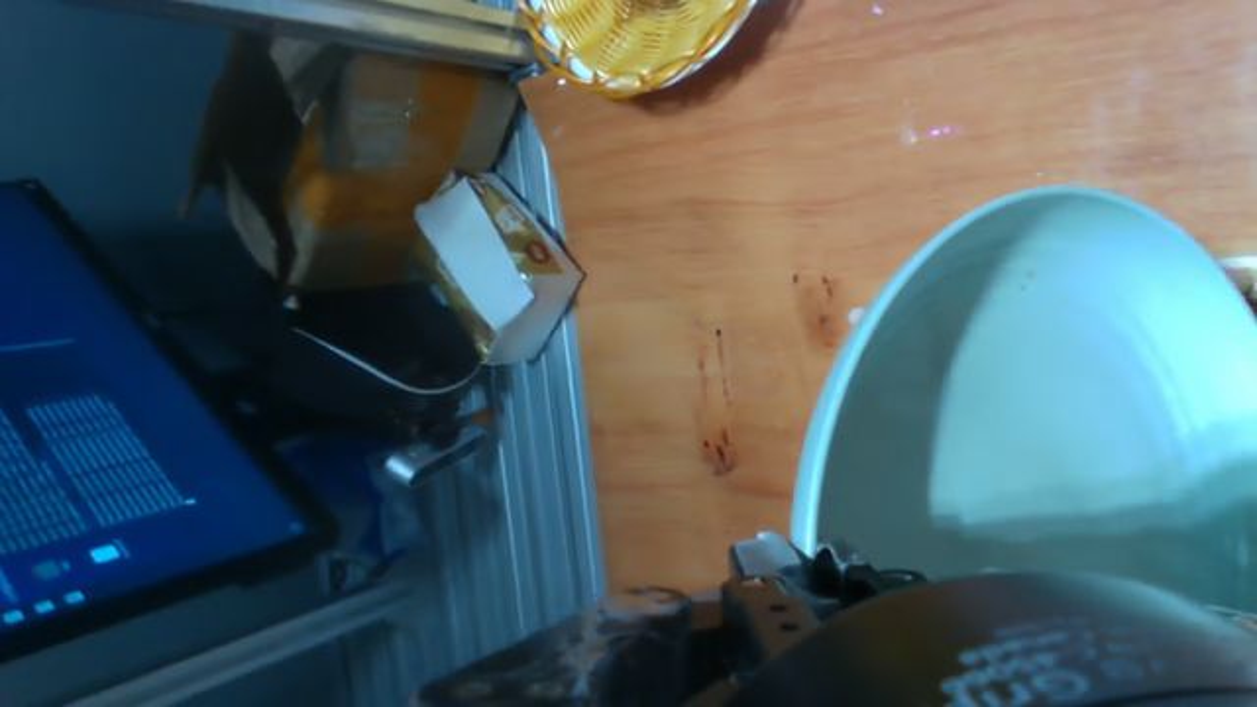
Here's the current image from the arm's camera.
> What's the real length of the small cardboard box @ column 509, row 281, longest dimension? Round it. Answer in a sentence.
The overall length of the small cardboard box @ column 509, row 281 works out to 0.13 metres.
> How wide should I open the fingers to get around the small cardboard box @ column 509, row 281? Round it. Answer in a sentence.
From the image, the width of the small cardboard box @ column 509, row 281 is estimated at 0.08 metres.
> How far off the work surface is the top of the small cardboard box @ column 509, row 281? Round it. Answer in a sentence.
Measured up from the work surface, the highest point of the small cardboard box @ column 509, row 281 is at 0.07 metres.
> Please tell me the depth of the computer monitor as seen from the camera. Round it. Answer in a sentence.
In camera coordinates, the computer monitor has a depth of 0.54 metres.
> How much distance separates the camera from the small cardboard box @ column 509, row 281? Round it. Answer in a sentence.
From the lens, the small cardboard box @ column 509, row 281 is about 0.60 metres away.
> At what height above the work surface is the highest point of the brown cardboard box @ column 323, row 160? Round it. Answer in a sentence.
The top of the brown cardboard box @ column 323, row 160 is 0.16 metres above the work surface.
